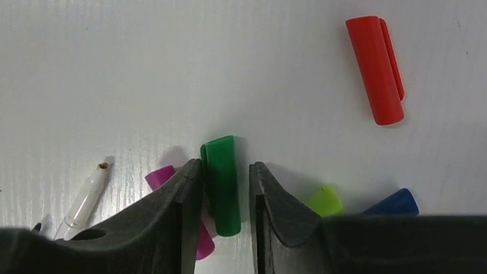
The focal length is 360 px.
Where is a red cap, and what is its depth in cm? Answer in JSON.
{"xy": [367, 31], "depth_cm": 12.9}
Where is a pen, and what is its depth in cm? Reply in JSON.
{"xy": [74, 223], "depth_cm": 15.5}
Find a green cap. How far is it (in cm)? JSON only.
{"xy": [325, 202], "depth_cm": 14.3}
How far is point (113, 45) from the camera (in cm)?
14.5
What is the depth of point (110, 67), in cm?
14.7
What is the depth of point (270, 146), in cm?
14.9
